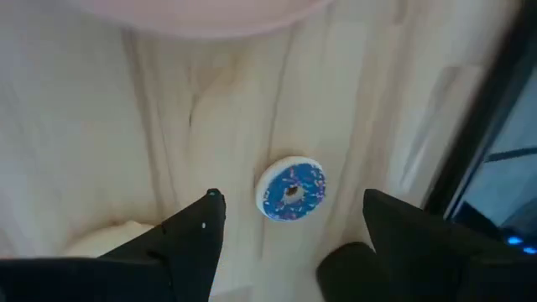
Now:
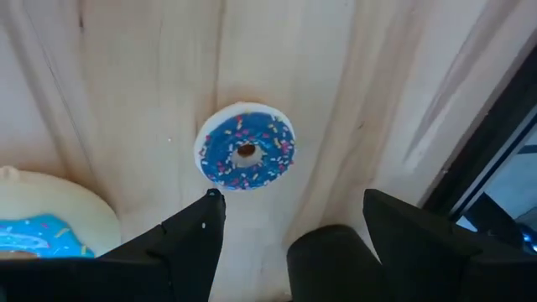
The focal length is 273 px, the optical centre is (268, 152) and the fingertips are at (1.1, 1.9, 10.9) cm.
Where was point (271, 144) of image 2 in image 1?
[312, 184]
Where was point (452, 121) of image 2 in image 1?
[432, 148]
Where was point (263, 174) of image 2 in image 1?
[305, 206]
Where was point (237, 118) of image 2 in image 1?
[290, 169]
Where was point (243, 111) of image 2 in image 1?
[292, 163]
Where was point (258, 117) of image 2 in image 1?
[303, 167]
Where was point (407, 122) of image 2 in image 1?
[400, 154]
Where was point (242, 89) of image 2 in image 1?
[288, 147]
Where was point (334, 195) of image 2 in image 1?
[350, 217]
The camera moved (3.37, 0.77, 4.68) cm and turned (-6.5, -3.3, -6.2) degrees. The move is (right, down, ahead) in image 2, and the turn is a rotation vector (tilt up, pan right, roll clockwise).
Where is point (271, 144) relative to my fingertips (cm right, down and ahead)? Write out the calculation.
In image 1: (312, 184)
Lens distortion: small
With the camera's turn undone = (312, 184) rotated by (6.5, 3.3, 6.2) degrees = (326, 159)
Parallax in x = 326 - 271 = 55 px
Pixels from centre = 326 - 268 = 58 px
Depth = (focal length × move right - pixels from centre × move ahead) / parallax = (273 × 3.37 - 58 × 4.68) / 55 = (920.01 - 271.44) / 55 = 648.57 / 55 = 11.8 cm
Right of the camera = (x - centre x) × depth / focal length = (271 - 268) × 11.8 / 273 = 0.1 cm
Down from the camera = (y - centre y) × depth / focal length = (144 - 152) × 11.8 / 273 = -0.3 cm
Offset = (right, down, depth) - fingertips = (0.1, -0.3, 11.8) - (1.1, 1.9, 10.9) = (-1.0, -2.2, 0.9) cm
Is that point where the fingertips would close? no
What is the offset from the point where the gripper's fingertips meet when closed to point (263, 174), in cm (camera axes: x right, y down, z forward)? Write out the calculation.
In image 1: (305, 206)
Lens distortion: small
With the camera's turn undone = (305, 206) rotated by (6.5, 3.3, 6.2) degrees = (316, 179)
Parallax in x = 316 - 263 = 53 px
Pixels from centre = 316 - 268 = 48 px
Depth = (focal length × move right - pixels from centre × move ahead) / parallax = (273 × 3.37 - 48 × 4.68) / 53 = (920.01 - 224.64) / 53 = 695.37 / 53 = 13.1 cm
Right of the camera = (x - centre x) × depth / focal length = (263 - 268) × 13.1 / 273 = -0.2 cm
Down from the camera = (y - centre y) × depth / focal length = (174 - 152) × 13.1 / 273 = 1.1 cm
Offset = (right, down, depth) - fingertips = (-0.2, 1.1, 13.1) - (1.1, 1.9, 10.9) = (-1.3, -0.8, 2.2) cm
Is that point where the fingertips would close? no
